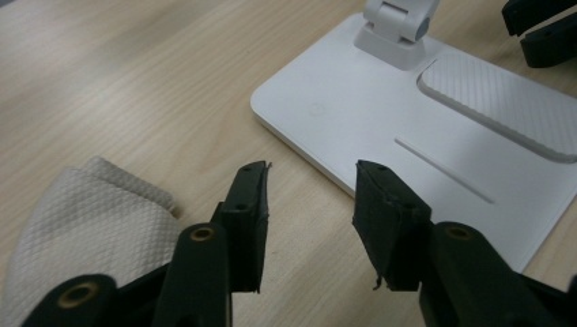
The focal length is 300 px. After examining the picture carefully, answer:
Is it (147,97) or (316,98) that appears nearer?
(316,98)

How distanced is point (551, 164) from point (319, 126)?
12.0cm

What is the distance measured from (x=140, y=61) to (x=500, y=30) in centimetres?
29.3

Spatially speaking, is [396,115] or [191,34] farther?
[191,34]

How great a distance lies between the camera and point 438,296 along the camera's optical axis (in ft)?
0.21

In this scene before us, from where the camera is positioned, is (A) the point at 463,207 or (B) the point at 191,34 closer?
(A) the point at 463,207

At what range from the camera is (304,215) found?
0.540 feet

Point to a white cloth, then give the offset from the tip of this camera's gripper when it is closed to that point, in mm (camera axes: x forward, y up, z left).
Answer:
(89, 218), offset (20, -18, 100)

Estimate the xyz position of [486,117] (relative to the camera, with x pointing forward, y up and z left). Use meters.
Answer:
(0.161, 0.025, -0.109)

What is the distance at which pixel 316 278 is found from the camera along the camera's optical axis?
14.7 centimetres

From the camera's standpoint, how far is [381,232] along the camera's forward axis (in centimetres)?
8.1

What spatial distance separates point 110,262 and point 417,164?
0.502ft

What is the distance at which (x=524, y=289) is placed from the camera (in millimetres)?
51

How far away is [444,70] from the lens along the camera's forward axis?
0.597ft

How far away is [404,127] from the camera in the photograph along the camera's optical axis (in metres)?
0.17

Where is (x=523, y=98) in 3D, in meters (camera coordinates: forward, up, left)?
(0.164, 0.036, -0.132)

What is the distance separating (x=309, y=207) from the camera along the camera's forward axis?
0.17 m

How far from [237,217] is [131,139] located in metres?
0.17
